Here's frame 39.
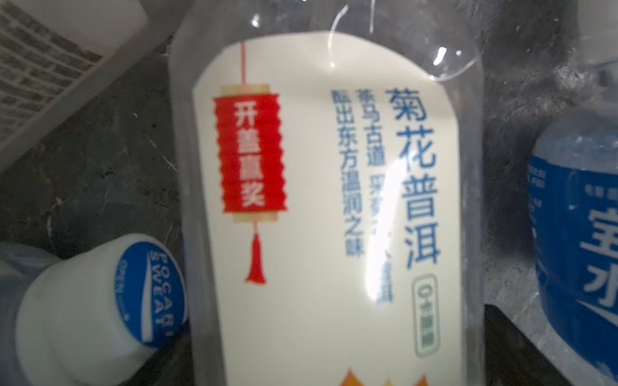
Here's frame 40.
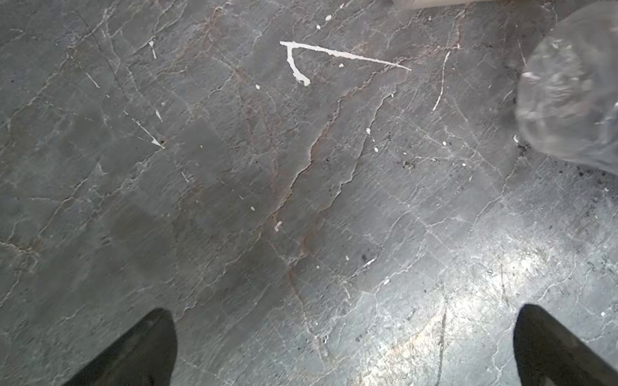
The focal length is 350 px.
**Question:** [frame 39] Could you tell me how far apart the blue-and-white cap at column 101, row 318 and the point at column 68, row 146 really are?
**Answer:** Approximately 2.6 inches.

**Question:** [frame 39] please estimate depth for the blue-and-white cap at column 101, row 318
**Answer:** Approximately 3.3 inches.

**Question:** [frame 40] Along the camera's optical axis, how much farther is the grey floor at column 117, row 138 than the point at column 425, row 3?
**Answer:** Roughly 1.1 inches farther from the camera.

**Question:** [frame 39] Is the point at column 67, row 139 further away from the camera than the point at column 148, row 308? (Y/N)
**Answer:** Y

